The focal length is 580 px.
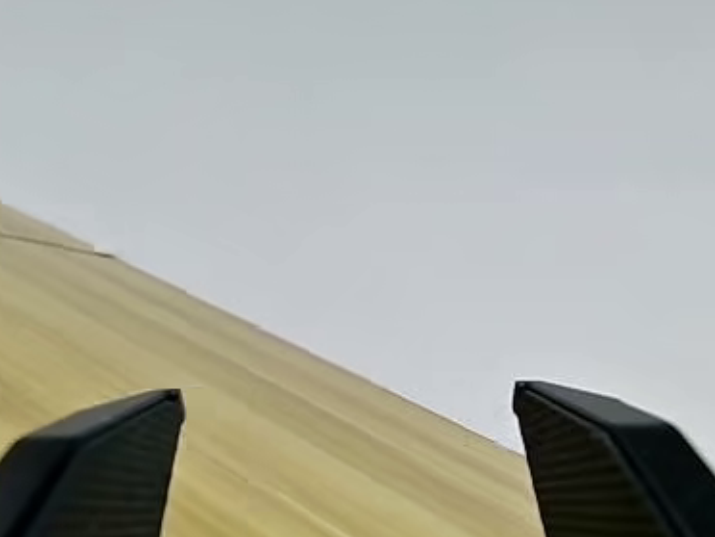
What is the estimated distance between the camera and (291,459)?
447 mm

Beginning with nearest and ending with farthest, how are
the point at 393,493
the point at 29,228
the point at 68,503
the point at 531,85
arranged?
the point at 68,503
the point at 393,493
the point at 531,85
the point at 29,228

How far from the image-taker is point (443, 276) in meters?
0.673

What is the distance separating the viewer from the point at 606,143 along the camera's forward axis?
59.1 centimetres

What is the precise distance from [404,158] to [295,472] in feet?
1.281

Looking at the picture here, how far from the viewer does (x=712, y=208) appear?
543mm

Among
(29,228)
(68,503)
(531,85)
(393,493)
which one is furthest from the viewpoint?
(29,228)

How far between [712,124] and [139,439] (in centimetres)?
60.0

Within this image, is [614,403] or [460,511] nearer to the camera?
[614,403]

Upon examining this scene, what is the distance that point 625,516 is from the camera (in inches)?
2.50

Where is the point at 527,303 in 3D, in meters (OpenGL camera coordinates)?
(0.185, -0.038, -0.630)

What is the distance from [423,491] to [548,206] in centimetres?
32.7

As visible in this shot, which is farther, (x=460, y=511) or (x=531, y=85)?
(x=531, y=85)

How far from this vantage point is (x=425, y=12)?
0.669m

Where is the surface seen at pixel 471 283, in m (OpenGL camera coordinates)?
(0.130, -0.018, -0.659)

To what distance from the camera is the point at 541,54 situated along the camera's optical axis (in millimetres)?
620

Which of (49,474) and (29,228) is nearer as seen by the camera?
(49,474)

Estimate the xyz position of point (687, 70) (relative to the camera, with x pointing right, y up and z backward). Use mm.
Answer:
(303, 180, -553)

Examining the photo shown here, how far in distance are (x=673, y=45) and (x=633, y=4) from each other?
55 mm

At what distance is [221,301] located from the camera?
784mm

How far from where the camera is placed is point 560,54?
611mm

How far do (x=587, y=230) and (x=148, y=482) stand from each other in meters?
0.583

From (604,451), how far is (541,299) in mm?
579
